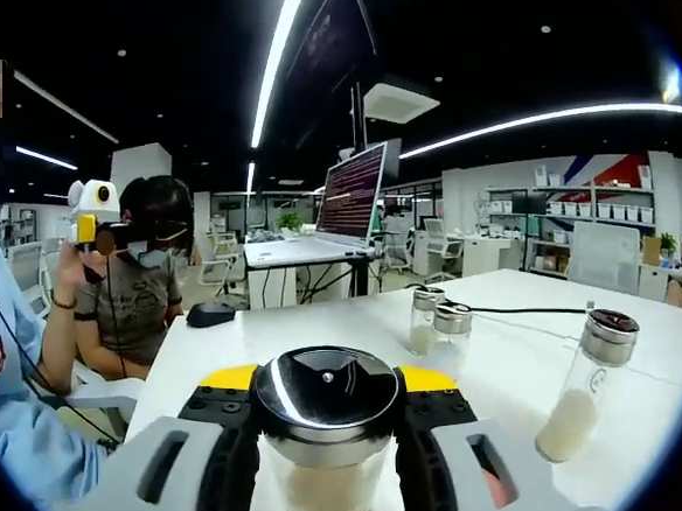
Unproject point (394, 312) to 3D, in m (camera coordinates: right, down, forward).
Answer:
(0.111, 0.117, 0.493)

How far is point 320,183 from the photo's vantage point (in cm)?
515.8

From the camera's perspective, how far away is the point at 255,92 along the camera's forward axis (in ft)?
8.353

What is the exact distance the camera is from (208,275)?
2.276m

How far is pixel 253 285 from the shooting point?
2.006m

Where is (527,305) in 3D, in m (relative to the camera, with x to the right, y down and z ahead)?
(0.463, 0.121, 0.472)

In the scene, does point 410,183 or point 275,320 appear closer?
point 275,320

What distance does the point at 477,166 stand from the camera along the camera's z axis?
15.911 ft

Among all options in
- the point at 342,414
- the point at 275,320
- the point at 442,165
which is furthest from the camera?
the point at 442,165

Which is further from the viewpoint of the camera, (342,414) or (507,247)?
(507,247)

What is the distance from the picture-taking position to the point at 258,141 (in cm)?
406.8

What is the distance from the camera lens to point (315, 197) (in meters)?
5.191

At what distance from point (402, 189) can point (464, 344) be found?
5.787 meters

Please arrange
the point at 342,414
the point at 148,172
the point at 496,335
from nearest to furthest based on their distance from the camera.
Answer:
1. the point at 342,414
2. the point at 496,335
3. the point at 148,172

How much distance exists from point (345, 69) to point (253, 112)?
11.350 feet

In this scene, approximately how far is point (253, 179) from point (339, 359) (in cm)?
542.1

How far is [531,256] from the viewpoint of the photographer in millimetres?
3553

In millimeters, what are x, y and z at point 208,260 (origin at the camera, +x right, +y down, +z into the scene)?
(-1387, 54, 2316)

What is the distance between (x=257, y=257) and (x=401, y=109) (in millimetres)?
3299

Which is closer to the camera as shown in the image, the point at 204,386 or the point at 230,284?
the point at 204,386

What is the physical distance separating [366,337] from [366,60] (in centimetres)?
51.4

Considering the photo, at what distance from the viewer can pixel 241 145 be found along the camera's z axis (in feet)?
14.077

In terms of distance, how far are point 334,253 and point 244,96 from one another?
3239 millimetres
